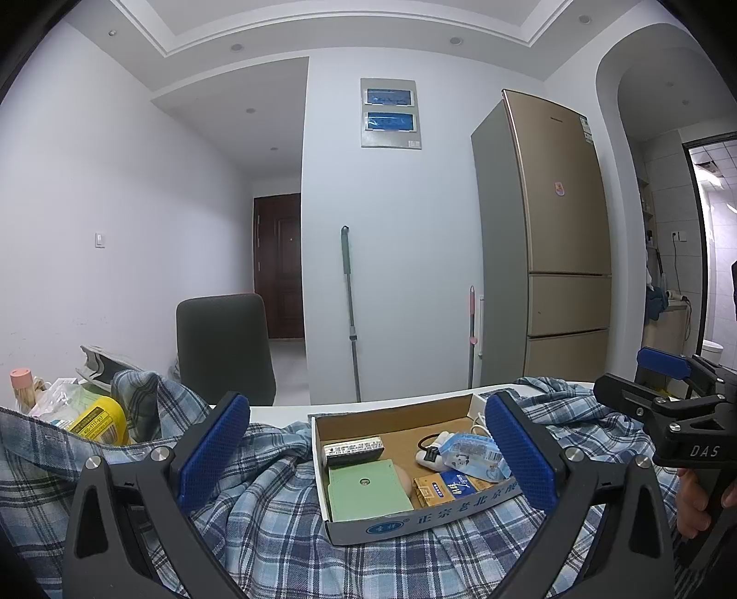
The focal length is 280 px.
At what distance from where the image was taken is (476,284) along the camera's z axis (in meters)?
1.45

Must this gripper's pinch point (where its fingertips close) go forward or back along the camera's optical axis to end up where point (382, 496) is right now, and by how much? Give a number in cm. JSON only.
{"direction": "forward", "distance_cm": 8.7}

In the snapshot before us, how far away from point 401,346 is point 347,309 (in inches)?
13.48

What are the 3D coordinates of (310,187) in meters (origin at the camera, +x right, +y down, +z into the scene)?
(-0.301, -0.645, 1.358)

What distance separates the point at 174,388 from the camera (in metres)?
0.24

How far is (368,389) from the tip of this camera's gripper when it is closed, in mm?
1411

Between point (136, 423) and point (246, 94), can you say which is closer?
point (136, 423)

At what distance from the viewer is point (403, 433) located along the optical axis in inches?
14.39

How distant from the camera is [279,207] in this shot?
3.84m

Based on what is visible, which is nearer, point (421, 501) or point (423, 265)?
point (421, 501)

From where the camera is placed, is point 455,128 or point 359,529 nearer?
point 359,529

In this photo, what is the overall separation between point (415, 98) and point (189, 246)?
2.24 m

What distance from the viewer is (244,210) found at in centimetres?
355.8

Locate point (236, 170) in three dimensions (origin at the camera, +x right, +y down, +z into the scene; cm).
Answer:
(-174.6, -187.0, 313.6)

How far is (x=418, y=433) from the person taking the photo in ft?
1.20

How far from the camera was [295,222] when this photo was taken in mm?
3861

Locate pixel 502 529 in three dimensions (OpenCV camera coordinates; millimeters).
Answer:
(123, 200, 180)

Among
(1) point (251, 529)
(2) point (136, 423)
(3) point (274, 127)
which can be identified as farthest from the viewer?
(3) point (274, 127)

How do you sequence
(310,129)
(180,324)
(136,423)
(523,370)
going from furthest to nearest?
(310,129)
(523,370)
(180,324)
(136,423)

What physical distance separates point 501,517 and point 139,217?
231.5 centimetres

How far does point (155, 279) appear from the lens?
67.17 inches

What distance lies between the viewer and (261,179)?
375.9 centimetres

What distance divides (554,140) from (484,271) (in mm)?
781

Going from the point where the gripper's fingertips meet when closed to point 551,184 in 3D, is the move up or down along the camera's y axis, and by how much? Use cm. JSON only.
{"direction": "up", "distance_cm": 55.1}

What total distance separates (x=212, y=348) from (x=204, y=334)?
61 mm

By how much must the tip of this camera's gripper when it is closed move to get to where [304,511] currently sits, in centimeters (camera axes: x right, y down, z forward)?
(-6.1, 15.9, 8.9)

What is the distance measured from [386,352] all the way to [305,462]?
1175 millimetres
